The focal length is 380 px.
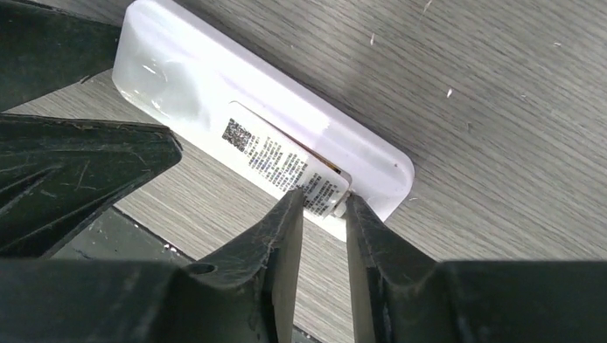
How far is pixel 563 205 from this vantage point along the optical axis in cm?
13.9

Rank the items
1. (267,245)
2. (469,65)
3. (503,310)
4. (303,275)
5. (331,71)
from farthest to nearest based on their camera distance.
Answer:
(303,275), (331,71), (469,65), (267,245), (503,310)

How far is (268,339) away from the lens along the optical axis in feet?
0.271

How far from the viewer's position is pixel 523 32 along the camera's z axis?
118mm

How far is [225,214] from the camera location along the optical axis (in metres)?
0.215

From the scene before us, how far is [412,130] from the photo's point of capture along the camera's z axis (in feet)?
0.488

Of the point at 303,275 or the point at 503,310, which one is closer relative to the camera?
the point at 503,310

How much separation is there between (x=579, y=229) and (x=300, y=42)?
13.3cm

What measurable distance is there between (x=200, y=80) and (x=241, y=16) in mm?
32

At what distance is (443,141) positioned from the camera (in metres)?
0.146

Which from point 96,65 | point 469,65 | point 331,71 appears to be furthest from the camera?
point 96,65

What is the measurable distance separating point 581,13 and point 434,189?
81 millimetres

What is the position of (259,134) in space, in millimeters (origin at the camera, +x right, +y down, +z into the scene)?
(-17, -14, 149)

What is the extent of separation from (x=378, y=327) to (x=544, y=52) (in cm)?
10.8

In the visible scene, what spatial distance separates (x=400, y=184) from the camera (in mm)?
143

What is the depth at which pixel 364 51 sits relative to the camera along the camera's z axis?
14.1 cm

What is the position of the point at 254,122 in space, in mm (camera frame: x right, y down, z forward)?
(-19, -19, 148)

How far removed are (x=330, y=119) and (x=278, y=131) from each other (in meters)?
0.020

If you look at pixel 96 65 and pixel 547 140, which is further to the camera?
pixel 96 65

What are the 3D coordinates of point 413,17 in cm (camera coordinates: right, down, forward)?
(3.9, -5.4, 12.9)

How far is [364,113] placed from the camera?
154 millimetres

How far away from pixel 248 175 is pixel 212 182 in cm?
5.4

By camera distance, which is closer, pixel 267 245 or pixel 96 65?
pixel 267 245
